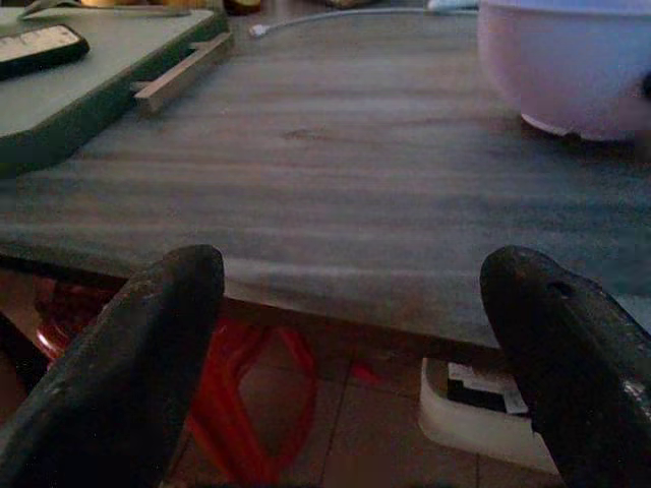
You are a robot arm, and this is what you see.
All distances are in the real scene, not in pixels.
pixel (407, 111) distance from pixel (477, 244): 11.8 cm
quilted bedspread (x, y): Quilted bedspread not found
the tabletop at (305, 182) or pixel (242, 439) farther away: Pixel (242, 439)
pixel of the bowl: (570, 72)
